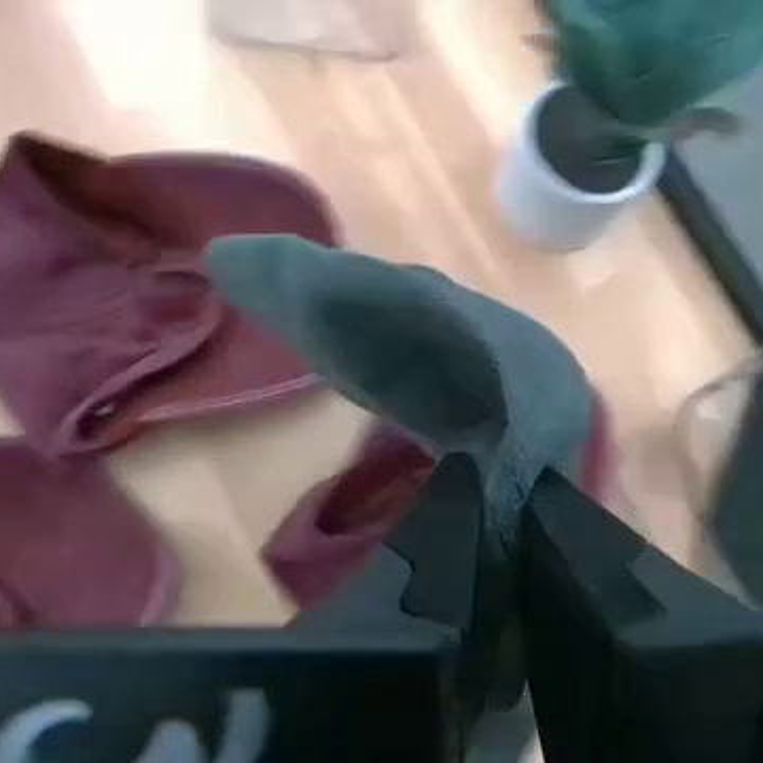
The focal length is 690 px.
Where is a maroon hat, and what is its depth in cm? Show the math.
Location: (115, 348)
Opposite edges: (132, 435), (162, 154)
Span in pixels = √((162 - 132)² + (435 - 154)²) = 283 px
True span ≈ 16.3 cm
Depth = focal length · true span / span in pixels = 690 · 16.3 / 283 = 39.7 cm
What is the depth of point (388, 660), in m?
0.034
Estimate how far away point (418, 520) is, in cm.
7.9
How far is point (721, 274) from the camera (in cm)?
51.4
